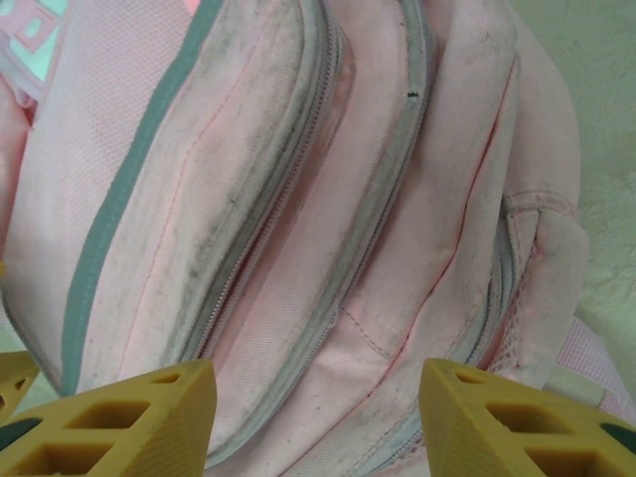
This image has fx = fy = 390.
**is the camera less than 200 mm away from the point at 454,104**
yes

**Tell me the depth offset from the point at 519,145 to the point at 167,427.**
about -73 mm

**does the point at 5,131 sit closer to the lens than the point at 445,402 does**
no

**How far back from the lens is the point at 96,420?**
about 70 mm

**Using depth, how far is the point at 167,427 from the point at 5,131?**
about 214 mm

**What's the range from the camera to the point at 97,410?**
about 70 mm

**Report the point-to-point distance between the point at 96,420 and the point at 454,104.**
about 127 mm

